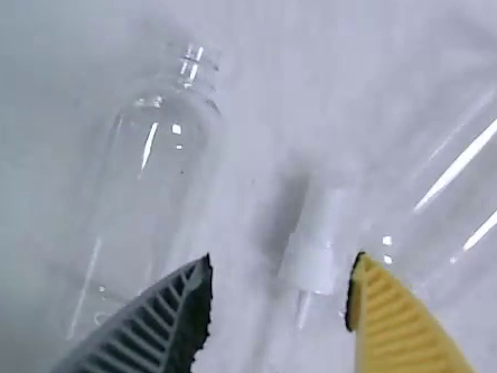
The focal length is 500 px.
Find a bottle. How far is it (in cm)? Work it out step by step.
Location: (152, 164)
Edges: (91, 176), (189, 212)
Span in the image = sqrt((189 - 91)^2 + (212 - 176)^2) = 104 px
Real span ≈ 4.3 cm
Depth = focal length * real span / span in the image = 500 * 4.3 / 104 = 20.7 cm
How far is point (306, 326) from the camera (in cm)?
20.5
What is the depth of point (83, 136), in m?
0.207
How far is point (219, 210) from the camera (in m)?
0.204
